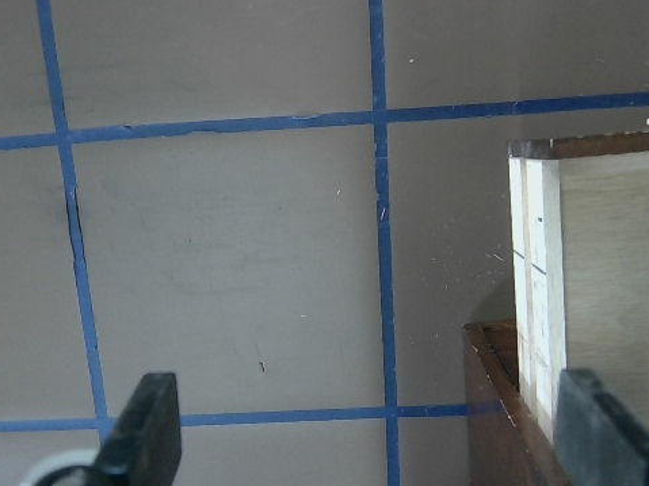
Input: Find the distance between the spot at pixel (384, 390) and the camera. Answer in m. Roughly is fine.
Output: 0.52 m
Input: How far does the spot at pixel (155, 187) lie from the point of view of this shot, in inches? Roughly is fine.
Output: 19 in
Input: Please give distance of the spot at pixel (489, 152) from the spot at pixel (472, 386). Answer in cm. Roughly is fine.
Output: 18 cm
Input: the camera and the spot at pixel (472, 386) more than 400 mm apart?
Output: yes
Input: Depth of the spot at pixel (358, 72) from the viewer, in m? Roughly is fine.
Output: 0.46 m
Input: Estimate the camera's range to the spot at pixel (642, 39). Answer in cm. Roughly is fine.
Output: 45 cm
